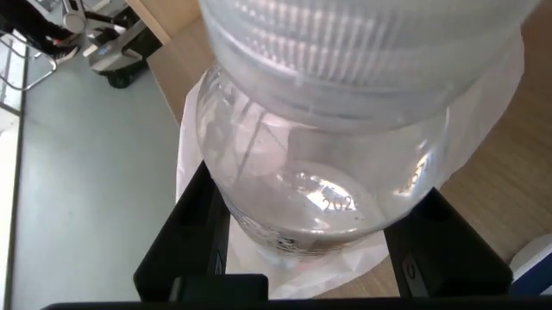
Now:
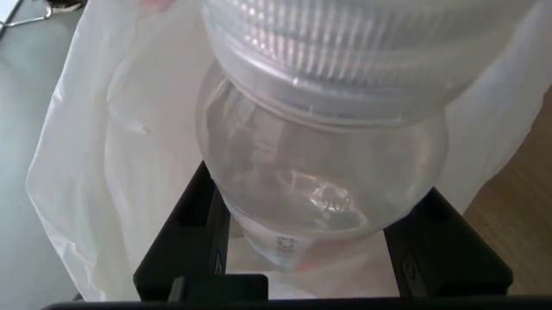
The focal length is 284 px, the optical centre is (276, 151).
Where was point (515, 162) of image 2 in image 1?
[518, 103]
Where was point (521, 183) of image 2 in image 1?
[526, 121]
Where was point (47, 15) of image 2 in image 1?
[54, 67]
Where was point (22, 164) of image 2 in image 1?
[89, 207]
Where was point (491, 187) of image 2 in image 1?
[500, 132]
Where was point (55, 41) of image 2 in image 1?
[70, 90]
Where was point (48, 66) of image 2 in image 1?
[74, 115]
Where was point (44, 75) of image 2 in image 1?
[73, 124]
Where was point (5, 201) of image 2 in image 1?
[89, 242]
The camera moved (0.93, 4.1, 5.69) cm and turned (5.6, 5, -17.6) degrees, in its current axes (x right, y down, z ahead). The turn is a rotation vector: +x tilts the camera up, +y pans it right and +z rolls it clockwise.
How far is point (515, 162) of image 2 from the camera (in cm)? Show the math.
In image 1: (518, 103)
Lens distortion: small
Corrected for the turn = (518, 103) rotated by (-5.6, -5, 17.6) degrees = (477, 200)
Disparity in x = 477 - 515 = -38 px
Pixels from centre = 477 - 276 = 201 px
Depth = (focal length × move right - pixels from centre × move ahead) / disparity = (284 × 0.93 - 201 × 5.69) / (-38) = (264.12 - 1143.69) / (-38) = -879.57 / (-38) = 23.1 cm
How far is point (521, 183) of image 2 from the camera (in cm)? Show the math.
In image 1: (526, 121)
Lens distortion: small
Corrected for the turn = (526, 121) rotated by (-5.6, -5, 17.6) degrees = (480, 218)
Disparity in x = 480 - 521 = -41 px
Pixels from centre = 480 - 276 = 204 px
Depth = (focal length × move right - pixels from centre × move ahead) / disparity = (284 × 0.93 - 204 × 5.69) / (-41) = (264.12 - 1160.76) / (-41) = -896.64 / (-41) = 21.9 cm
